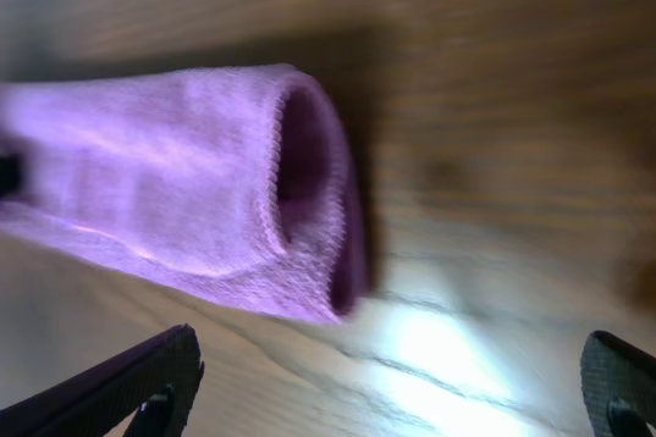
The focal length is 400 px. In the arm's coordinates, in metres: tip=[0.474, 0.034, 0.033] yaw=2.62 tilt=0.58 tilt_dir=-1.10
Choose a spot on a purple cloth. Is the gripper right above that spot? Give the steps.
Purple cloth: pixel (188, 187)
Going straight down, the gripper lands at: (447, 308)
Error right in the picture ≈ -0.095 m
Error up in the picture ≈ 0.037 m
Picture right, in the arm's axes = (cos(yaw), sin(yaw)) = (cos(2.62), sin(2.62)) = (-0.867, 0.498)
Picture up, in the arm's axes = (-sin(yaw), cos(yaw)) = (-0.498, -0.867)
Move = error right * picture right + error up * picture up = -0.095 * (-0.867, 0.498) + 0.037 * (-0.498, -0.867) = (0.064, -0.079) m
Goal = tip + move = (0.474, 0.034) + (0.064, -0.079) = (0.538, -0.045) m
Length of the move = sqrt(0.064^2 + (-0.079)^2) = 0.102 m
Lined up (within 0.02 m)? 0.102 >= 0.02, so no
